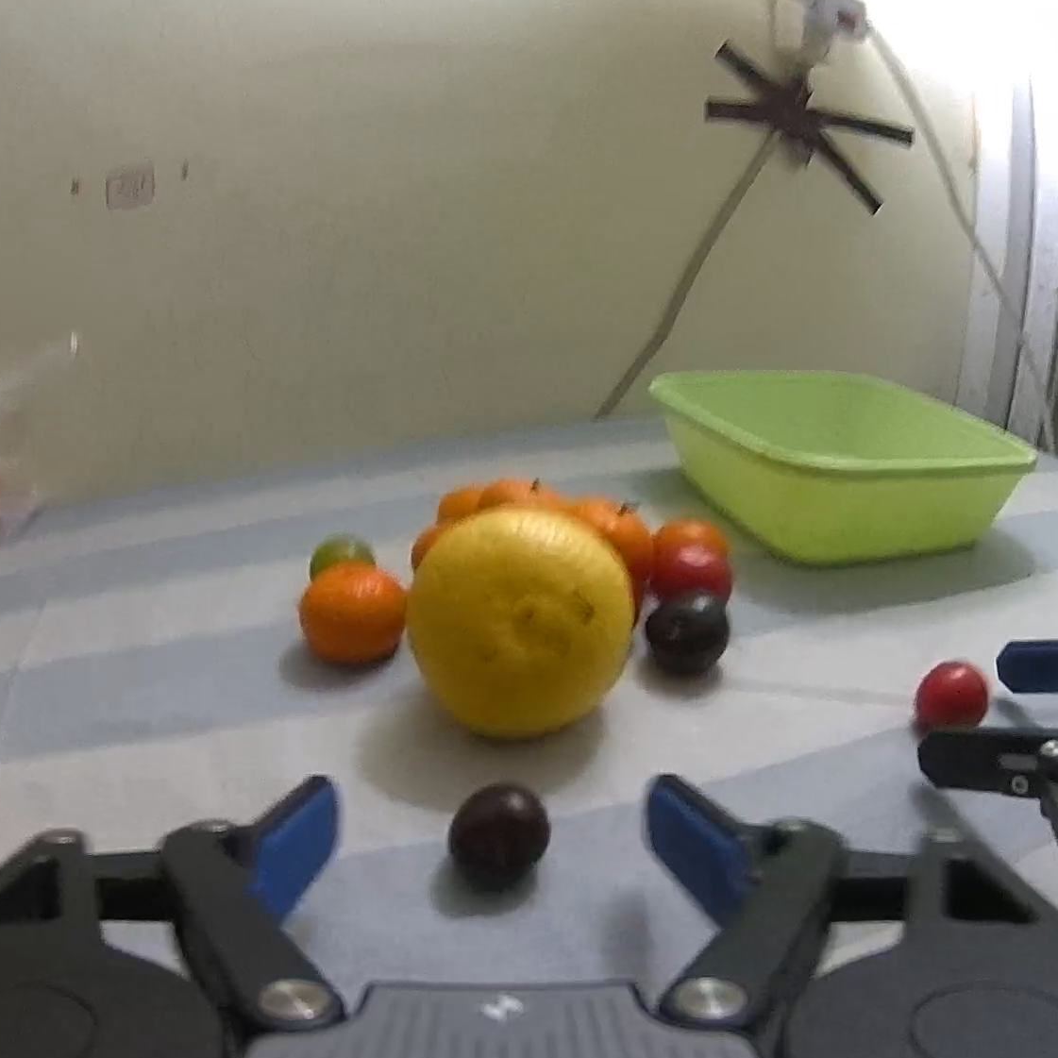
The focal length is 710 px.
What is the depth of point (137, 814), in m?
0.186
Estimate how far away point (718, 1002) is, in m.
0.060
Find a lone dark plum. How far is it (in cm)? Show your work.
Pixel: (498, 834)
Edge pixels: (453, 818), (540, 860)
Size in the image = √((540 − 453)² + (860 − 818)²) = 97 px
Real size ≈ 2.3 cm
Depth = focal length × real size / size in the image = 710 × 2.3 / 97 = 16.8 cm
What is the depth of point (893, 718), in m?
0.207
